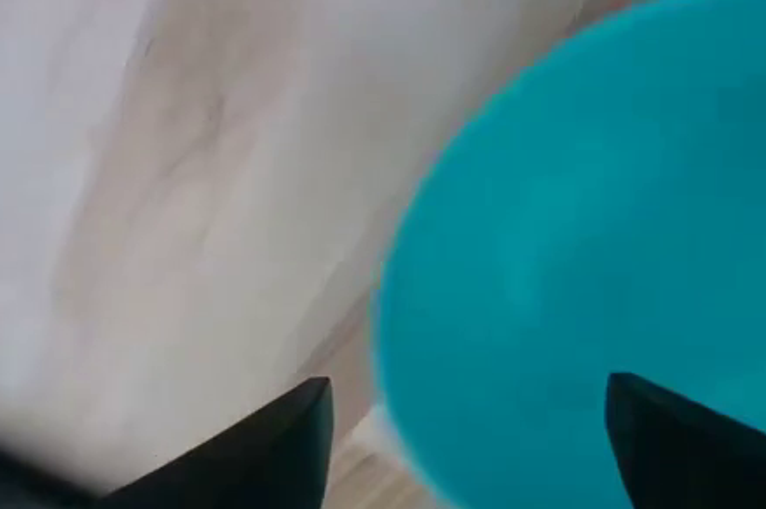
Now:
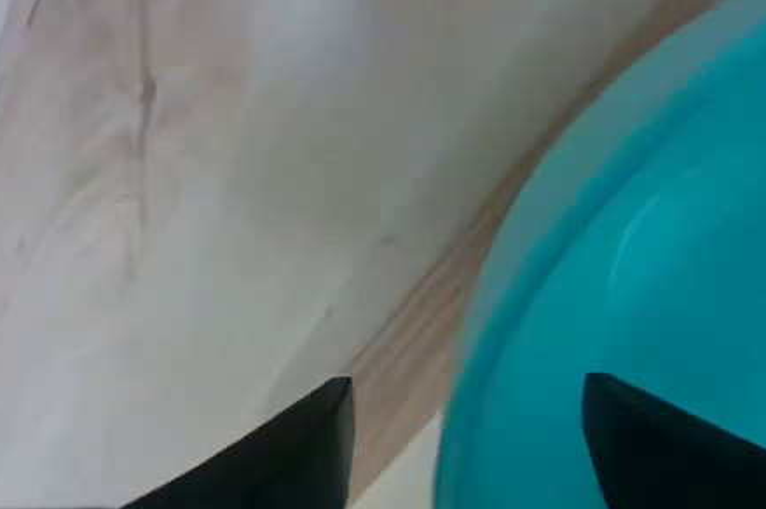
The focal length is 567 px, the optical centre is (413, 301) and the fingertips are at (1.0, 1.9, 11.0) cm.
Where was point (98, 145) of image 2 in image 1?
[183, 146]
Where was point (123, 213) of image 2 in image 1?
[198, 190]
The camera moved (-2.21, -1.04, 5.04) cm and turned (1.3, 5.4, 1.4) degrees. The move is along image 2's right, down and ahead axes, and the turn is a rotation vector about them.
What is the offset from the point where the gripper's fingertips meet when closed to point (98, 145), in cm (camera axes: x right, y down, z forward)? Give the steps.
In image 1: (183, 146)
Lens distortion: small, but the parallax is too slight for a reliable depth
Estimated depth ≈ 12.5 cm
Right of the camera = (x − centre x) × depth ÷ focal length = (98 − 413) × 12.5 ÷ 567 = -6.9 cm
Down from the camera = (y − centre y) × depth ÷ focal length = (145 − 301) × 12.5 ÷ 567 = -3.4 cm
Offset = (right, down, depth) − fingertips = (-6.9, -3.4, 12.5) − (1.0, 1.9, 11.0) = (-7.9, -5.3, 1.5) cm
Between the fingers? no
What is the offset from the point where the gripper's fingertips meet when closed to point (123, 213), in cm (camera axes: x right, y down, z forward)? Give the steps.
In image 1: (198, 190)
Lens distortion: small, but the parallax is too slight for a reliable depth
Estimated depth ≈ 13.3 cm
Right of the camera = (x − centre x) × depth ÷ focal length = (123 − 413) × 13.3 ÷ 567 = -6.8 cm
Down from the camera = (y − centre y) × depth ÷ focal length = (213 − 301) × 13.3 ÷ 567 = -2.1 cm
Offset = (right, down, depth) − fingertips = (-6.8, -2.1, 13.3) − (1.0, 1.9, 11.0) = (-7.8, -4.0, 2.3) cm
Between the fingers? no
